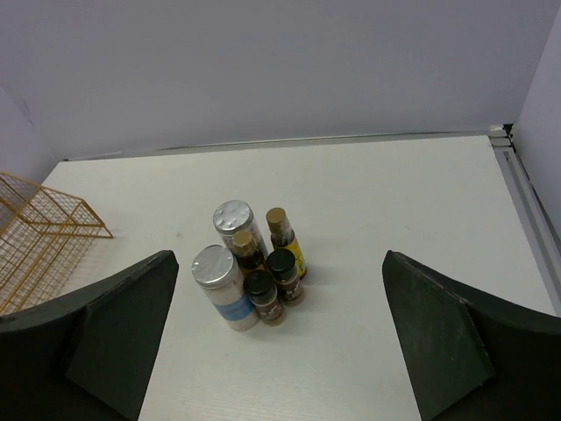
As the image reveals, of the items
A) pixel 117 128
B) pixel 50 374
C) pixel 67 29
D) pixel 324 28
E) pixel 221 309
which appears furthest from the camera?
pixel 117 128

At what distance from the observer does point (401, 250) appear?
573mm

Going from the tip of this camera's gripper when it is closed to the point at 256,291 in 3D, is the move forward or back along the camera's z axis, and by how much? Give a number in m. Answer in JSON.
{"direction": "forward", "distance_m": 0.311}

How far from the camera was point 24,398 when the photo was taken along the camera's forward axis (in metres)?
0.065

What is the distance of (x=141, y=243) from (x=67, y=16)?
48.6 centimetres

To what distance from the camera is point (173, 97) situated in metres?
0.821

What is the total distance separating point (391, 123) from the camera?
79.3cm

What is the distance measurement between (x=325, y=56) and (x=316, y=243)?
0.375 m

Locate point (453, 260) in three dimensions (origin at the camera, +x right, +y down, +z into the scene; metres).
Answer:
(0.279, 0.080, 0.543)

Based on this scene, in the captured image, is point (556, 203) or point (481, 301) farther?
point (556, 203)

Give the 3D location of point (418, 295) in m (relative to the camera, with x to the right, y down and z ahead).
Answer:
(0.045, 0.027, 0.109)

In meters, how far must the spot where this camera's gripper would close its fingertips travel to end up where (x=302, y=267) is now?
0.417

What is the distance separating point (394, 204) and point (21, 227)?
2.755 ft

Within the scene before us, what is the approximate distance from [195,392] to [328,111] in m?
0.620

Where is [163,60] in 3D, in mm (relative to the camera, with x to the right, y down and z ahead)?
(-248, -323, 746)

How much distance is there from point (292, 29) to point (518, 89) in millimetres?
464

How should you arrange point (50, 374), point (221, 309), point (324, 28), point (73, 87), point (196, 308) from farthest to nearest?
point (73, 87), point (324, 28), point (196, 308), point (221, 309), point (50, 374)

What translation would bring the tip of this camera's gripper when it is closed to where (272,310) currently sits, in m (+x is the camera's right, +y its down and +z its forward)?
(-0.007, 0.125, 0.351)

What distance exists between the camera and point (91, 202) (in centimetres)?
83.3

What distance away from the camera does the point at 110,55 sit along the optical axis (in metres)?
0.752

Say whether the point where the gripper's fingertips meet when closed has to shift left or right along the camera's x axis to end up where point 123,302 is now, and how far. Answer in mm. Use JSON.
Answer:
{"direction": "left", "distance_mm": 45}

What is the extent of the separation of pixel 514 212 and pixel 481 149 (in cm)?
16.9

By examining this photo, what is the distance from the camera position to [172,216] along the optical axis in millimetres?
741

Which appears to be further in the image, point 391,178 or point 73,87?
point 73,87

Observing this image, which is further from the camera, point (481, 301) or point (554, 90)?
point (554, 90)

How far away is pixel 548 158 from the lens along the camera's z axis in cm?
60.5

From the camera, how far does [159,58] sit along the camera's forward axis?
74.2 centimetres
